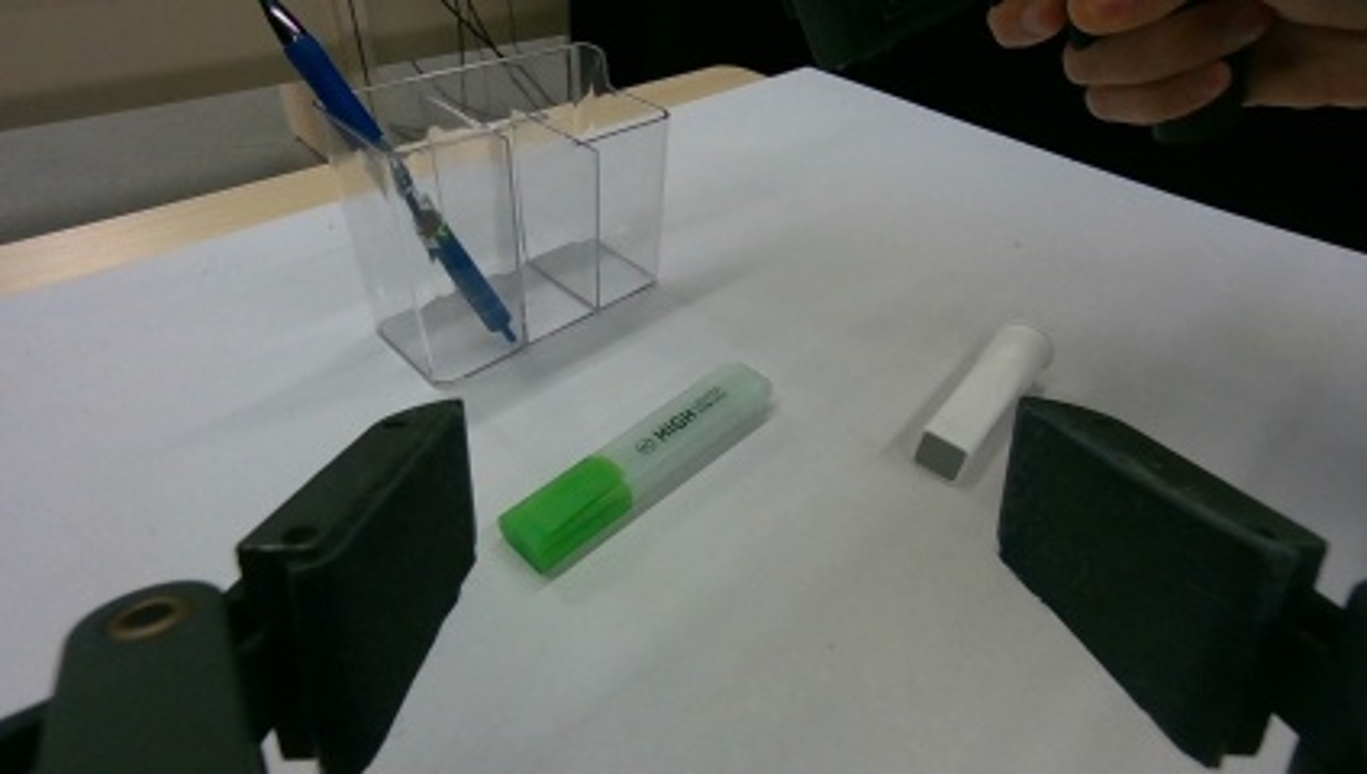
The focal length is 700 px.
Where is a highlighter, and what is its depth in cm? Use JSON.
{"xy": [623, 475], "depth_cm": 24.2}
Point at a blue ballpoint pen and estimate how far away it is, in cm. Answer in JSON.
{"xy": [304, 56], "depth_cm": 23.8}
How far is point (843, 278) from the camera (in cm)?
37.3
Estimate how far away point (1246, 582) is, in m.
0.06
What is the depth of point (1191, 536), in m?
0.07
